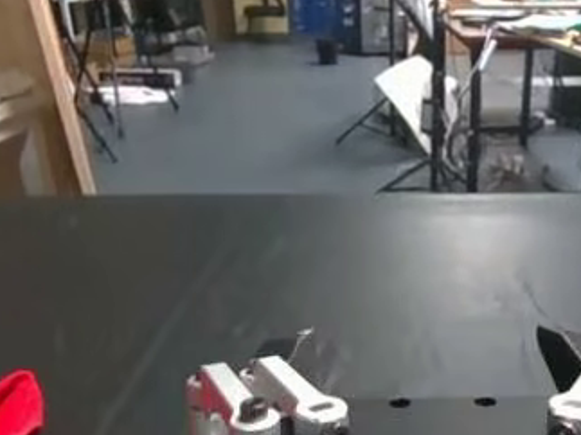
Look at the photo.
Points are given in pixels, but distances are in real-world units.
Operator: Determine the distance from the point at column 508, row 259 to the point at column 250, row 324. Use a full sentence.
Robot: The distance from the point at column 508, row 259 to the point at column 250, row 324 is 0.218 metres.
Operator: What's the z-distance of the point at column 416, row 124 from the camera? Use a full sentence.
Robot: The picture puts the point at column 416, row 124 at a depth of 3.209 metres.
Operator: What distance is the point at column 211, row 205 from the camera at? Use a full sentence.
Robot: The camera is separated from the point at column 211, row 205 by 0.638 metres.
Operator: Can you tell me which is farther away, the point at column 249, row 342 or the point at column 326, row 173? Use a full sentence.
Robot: Depth comparison of the point at column 249, row 342 and the point at column 326, row 173: the farther is the point at column 326, row 173.
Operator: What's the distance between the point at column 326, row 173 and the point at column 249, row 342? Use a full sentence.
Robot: The 3D distance between the point at column 326, row 173 and the point at column 249, row 342 comes to 2.704 metres.
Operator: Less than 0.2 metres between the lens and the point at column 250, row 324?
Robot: nope
